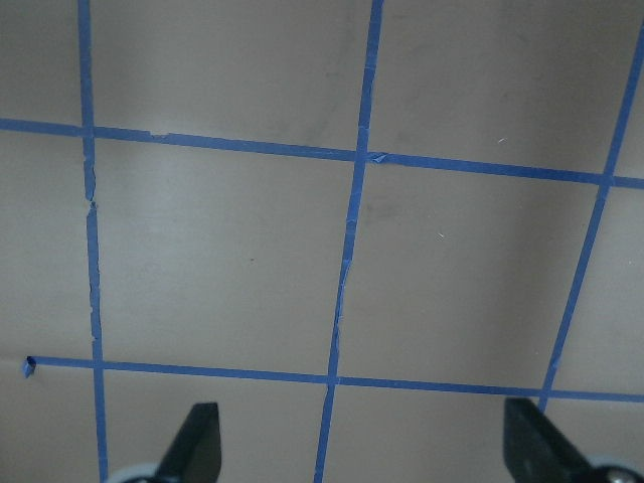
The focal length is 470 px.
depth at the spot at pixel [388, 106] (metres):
0.414
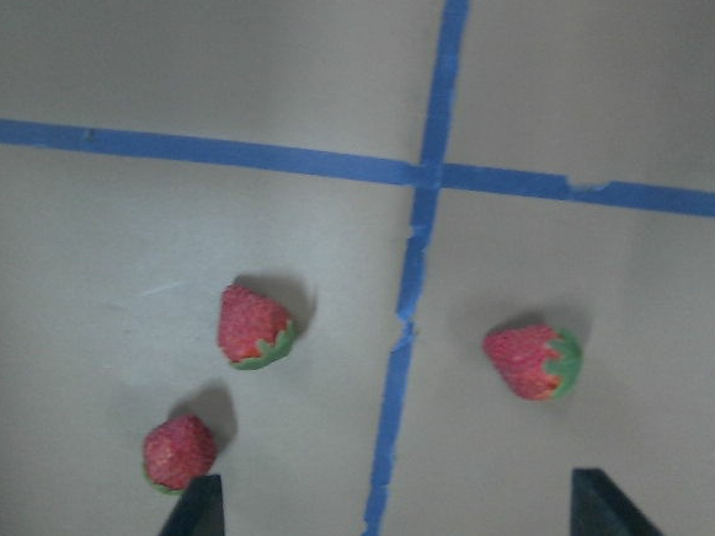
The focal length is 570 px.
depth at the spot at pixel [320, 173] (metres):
0.230
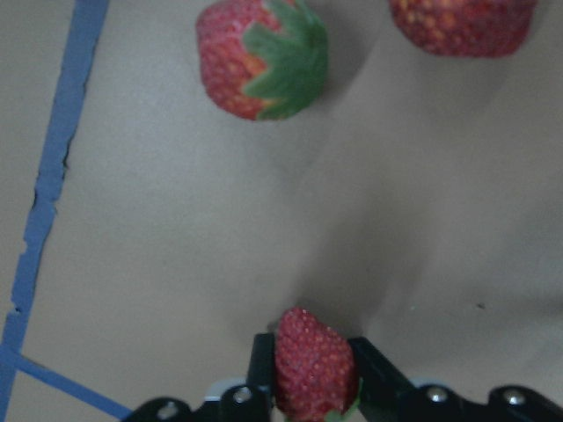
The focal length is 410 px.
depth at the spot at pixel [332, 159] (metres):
0.125
